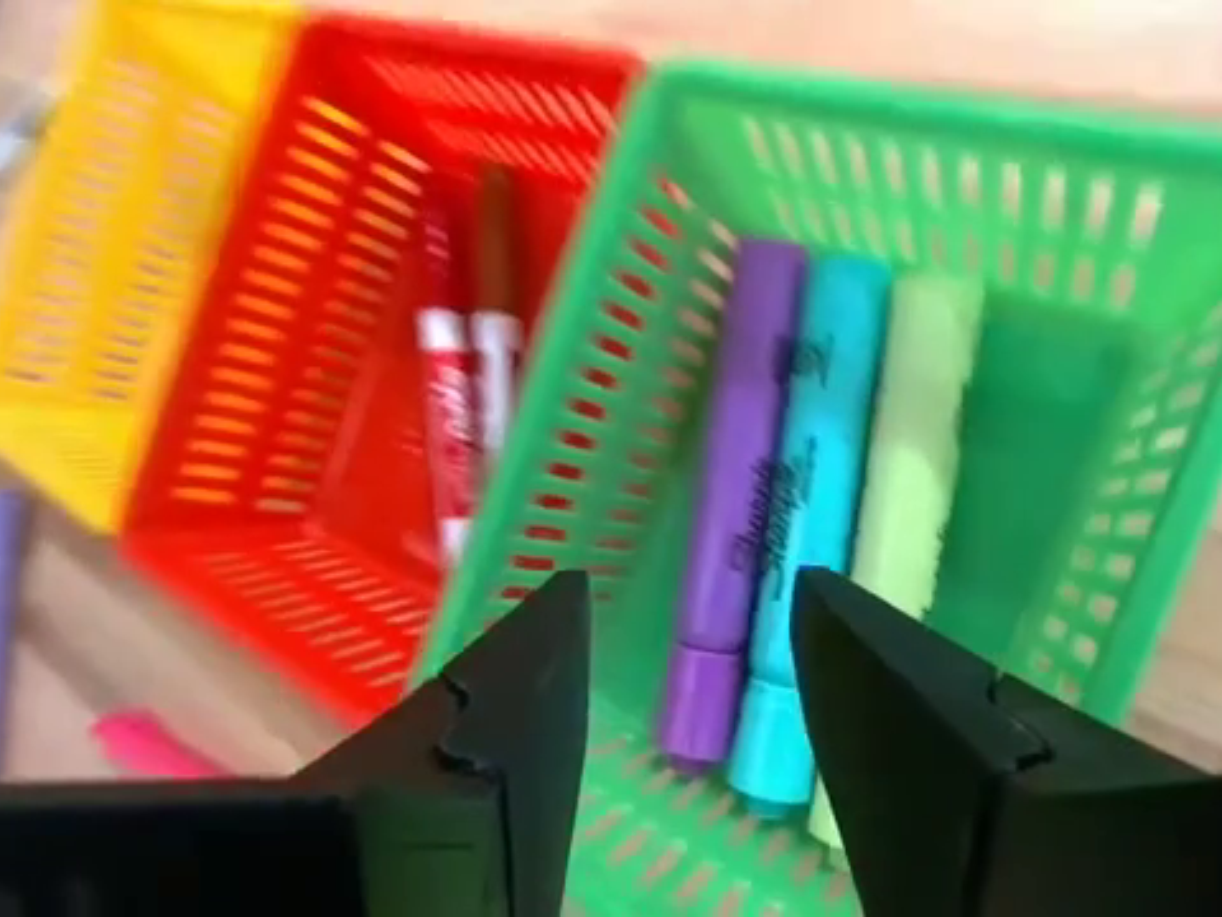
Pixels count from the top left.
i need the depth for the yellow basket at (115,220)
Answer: roughly 0.289 m
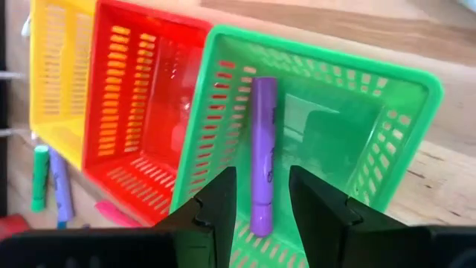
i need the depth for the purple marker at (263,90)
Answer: roughly 0.165 m
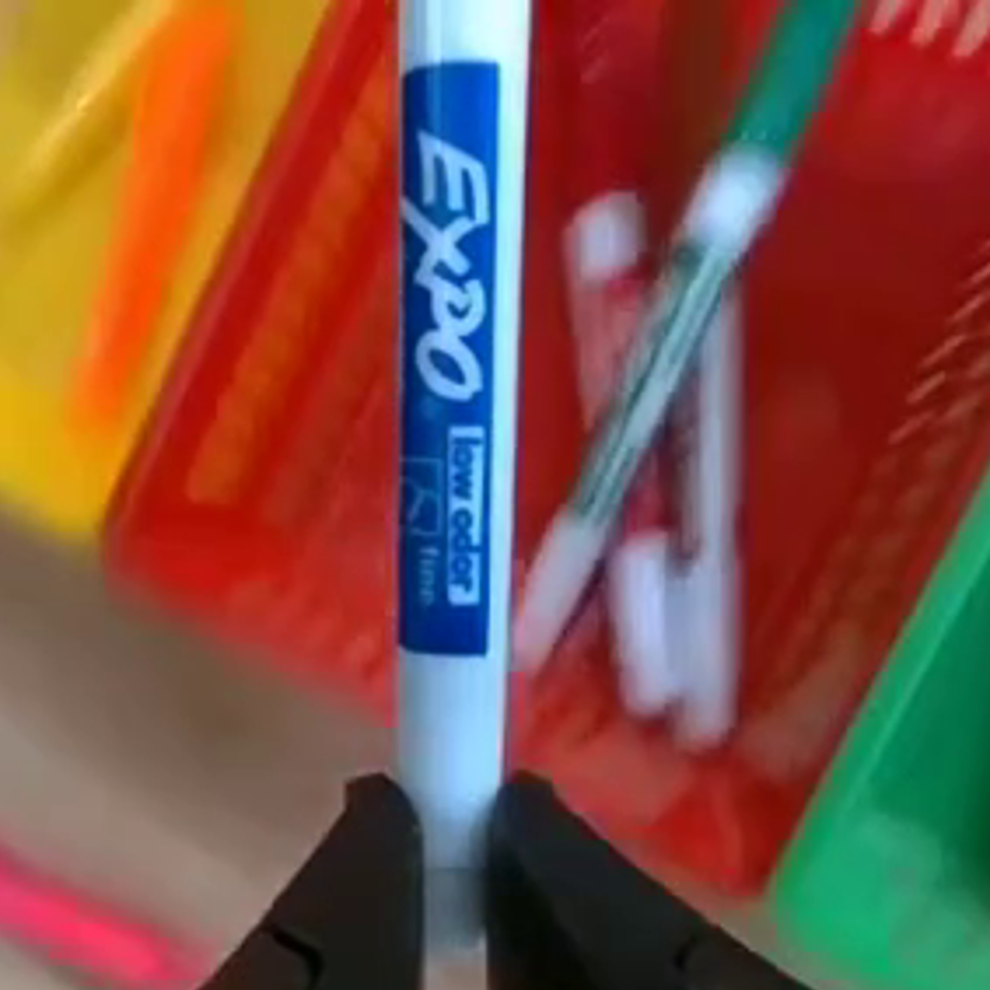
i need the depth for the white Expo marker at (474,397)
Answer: roughly 0.094 m
